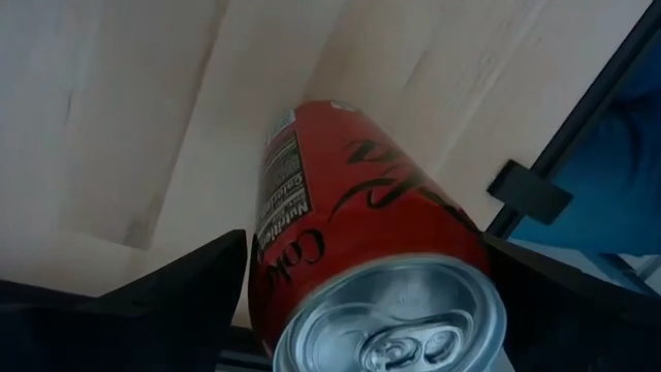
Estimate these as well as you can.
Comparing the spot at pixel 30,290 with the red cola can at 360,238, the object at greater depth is the spot at pixel 30,290.
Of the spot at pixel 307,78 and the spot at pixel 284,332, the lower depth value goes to the spot at pixel 284,332.
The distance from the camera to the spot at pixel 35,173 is 16.4 cm.
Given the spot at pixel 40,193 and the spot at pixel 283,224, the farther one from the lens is the spot at pixel 40,193.
